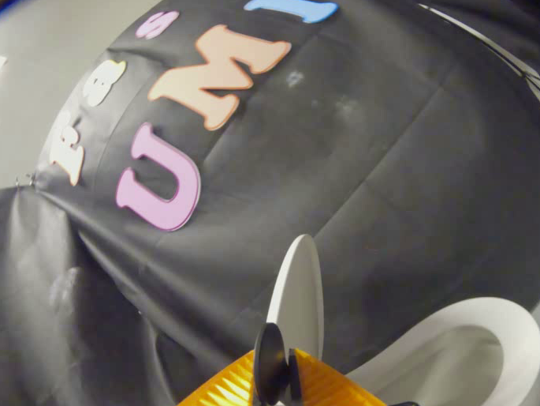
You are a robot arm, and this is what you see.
| more distant of the spot at pixel (150, 371) / the spot at pixel (173, 400) | the spot at pixel (150, 371) |
| Distance (the spot at pixel (299, 56), the spot at pixel (126, 184)) | 70 centimeters |
| d(the spot at pixel (197, 84), the spot at pixel (441, 208)) | 76 centimeters |
| camera range to the spot at pixel (441, 208) | 47 centimeters |
| the spot at pixel (213, 230) distance from lens | 65 centimeters |
| range to the spot at pixel (197, 84) | 67 centimeters |
| the spot at pixel (126, 184) distance to camera | 76 centimeters |
